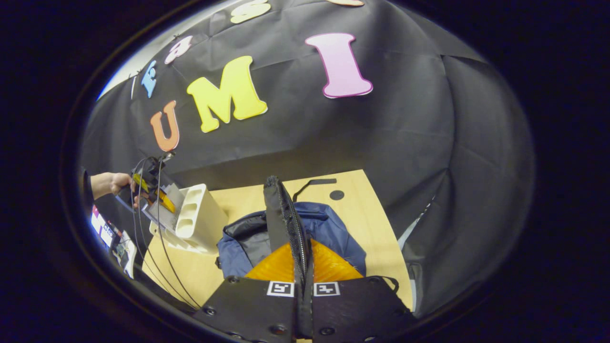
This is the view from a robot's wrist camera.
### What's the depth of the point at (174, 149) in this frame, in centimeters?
67.4 centimeters or so.

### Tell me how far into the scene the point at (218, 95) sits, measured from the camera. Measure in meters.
That's 0.476 meters.

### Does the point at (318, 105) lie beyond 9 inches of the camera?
Yes.

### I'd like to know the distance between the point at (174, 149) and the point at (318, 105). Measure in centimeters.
Looks like 83.9 centimeters.

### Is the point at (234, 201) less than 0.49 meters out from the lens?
No.

